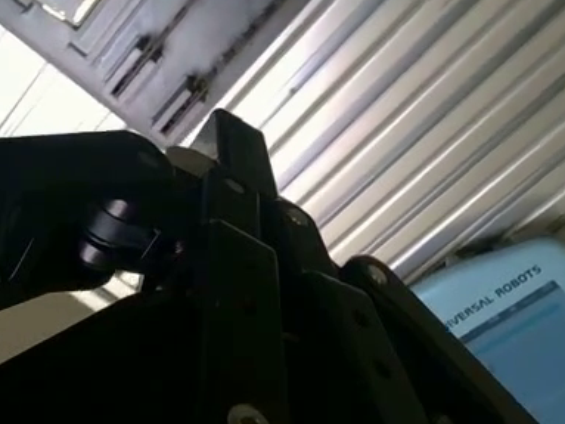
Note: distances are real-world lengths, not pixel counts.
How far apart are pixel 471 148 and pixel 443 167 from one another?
0.068ft

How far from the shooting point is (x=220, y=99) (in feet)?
1.158

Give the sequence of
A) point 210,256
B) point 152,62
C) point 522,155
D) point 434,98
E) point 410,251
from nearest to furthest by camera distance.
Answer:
1. point 210,256
2. point 152,62
3. point 434,98
4. point 522,155
5. point 410,251

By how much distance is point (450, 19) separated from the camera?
1.127 ft

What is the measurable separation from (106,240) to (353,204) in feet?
0.991

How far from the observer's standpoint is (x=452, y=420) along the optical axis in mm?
95

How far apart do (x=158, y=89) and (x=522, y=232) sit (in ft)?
0.860

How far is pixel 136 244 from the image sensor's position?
0.108 metres

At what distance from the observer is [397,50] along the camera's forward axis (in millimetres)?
350

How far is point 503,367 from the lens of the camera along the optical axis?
43.6 centimetres

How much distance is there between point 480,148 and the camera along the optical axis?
385 millimetres

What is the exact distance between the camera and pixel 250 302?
0.084 meters

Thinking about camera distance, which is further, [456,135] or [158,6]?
[456,135]

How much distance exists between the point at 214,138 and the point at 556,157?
0.317 metres

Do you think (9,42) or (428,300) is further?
(428,300)

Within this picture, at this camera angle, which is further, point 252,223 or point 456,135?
point 456,135

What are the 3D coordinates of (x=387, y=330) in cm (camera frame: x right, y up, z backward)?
(1.8, -2.1, -10.8)

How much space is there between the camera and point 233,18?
32.4 cm

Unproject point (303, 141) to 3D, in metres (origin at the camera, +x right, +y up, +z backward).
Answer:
(0.012, 0.045, -0.373)

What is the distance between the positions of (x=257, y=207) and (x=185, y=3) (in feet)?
0.784

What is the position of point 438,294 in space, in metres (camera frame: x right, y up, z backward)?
(0.100, -0.053, -0.399)

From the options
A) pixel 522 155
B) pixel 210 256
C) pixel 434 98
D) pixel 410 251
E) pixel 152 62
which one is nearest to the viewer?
pixel 210 256
